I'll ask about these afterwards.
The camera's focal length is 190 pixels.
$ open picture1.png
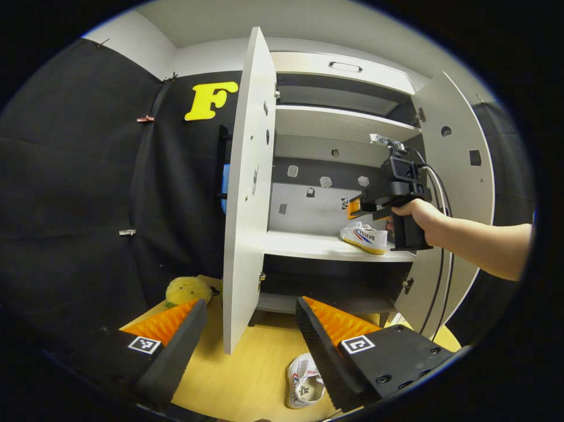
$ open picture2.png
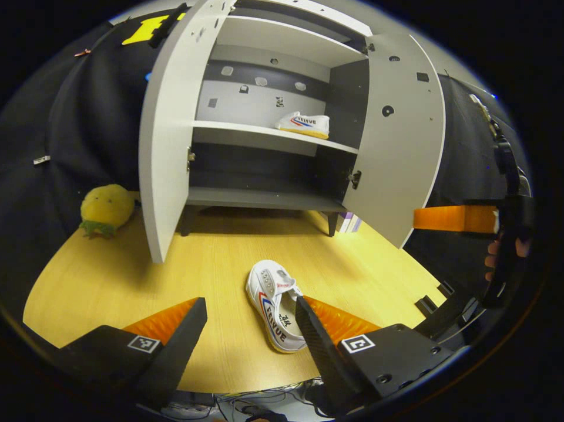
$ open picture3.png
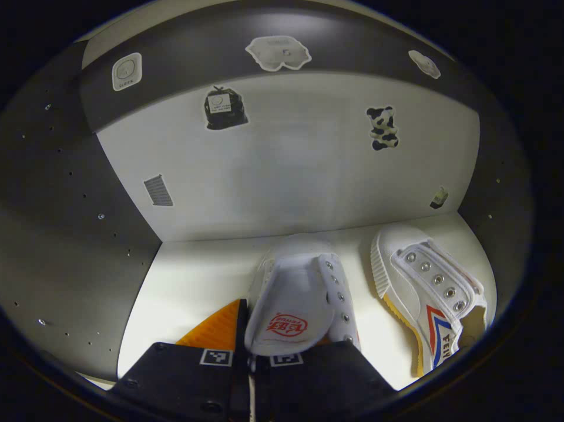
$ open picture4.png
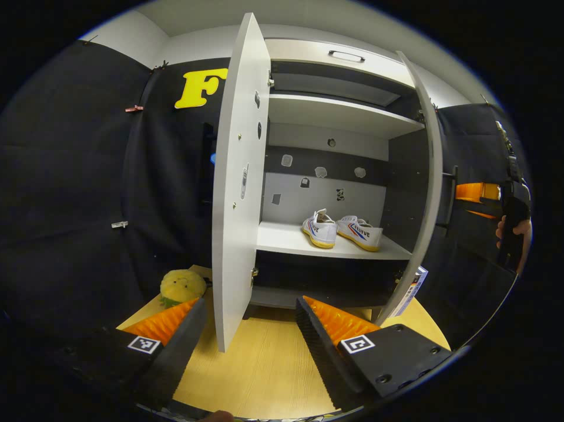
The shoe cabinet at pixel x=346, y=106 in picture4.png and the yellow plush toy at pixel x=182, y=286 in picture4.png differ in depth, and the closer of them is the shoe cabinet.
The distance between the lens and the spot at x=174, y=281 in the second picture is 308 millimeters.
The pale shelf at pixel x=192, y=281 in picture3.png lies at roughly 189 millimeters from the camera.
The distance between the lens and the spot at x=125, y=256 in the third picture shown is 157 millimeters.
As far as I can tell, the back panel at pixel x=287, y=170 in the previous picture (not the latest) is 173 millimeters from the camera.
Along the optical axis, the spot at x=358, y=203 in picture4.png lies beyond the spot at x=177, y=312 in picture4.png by 610 millimeters.
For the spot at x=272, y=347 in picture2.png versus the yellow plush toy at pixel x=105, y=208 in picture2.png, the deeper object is the yellow plush toy at pixel x=105, y=208 in picture2.png.
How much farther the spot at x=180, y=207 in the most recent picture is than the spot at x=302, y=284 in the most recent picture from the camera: 217 millimeters.
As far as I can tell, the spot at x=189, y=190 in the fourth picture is 794 millimeters from the camera.
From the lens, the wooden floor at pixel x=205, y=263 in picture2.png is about 377 millimeters away.
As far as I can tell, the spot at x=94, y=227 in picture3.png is 115 millimeters from the camera.
